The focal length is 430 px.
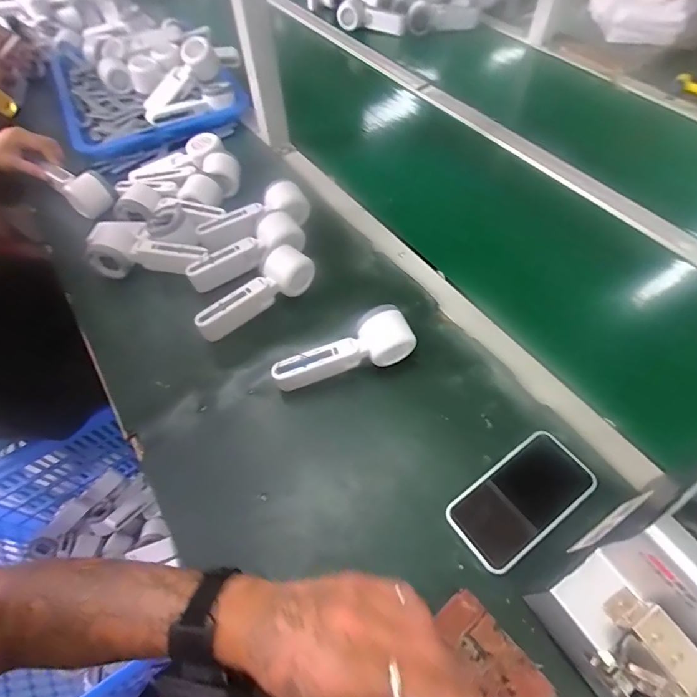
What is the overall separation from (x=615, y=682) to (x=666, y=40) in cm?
122.2

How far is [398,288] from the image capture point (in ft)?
1.921

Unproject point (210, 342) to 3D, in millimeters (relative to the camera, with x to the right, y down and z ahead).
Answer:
(-182, -8, 566)

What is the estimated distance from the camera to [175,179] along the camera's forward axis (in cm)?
67.2

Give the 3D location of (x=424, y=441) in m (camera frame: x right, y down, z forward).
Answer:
(0.083, 0.101, 0.463)

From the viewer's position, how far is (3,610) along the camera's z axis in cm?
31.3

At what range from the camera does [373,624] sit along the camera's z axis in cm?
27.7

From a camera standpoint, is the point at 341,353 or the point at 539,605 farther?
the point at 341,353

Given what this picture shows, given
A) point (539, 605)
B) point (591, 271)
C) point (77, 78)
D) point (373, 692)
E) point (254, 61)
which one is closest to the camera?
point (373, 692)

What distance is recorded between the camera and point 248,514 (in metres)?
0.440

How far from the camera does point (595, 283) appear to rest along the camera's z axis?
54.64 inches

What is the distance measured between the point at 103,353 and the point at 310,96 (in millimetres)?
1230

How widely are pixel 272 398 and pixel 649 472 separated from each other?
1.321ft

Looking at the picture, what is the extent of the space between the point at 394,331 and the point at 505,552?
252 millimetres

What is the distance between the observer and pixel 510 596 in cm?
38.8

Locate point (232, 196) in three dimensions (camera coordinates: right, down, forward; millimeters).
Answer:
(-191, -249, 704)

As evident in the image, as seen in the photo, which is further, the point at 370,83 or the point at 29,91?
the point at 370,83

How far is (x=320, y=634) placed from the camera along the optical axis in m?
0.277

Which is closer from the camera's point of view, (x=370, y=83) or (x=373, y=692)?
(x=373, y=692)

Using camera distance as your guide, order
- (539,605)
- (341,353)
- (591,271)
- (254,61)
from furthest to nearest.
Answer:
(591,271) → (254,61) → (341,353) → (539,605)

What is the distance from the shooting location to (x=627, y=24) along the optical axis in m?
0.899

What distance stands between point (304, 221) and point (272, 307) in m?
0.158

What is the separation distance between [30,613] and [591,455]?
0.511 metres
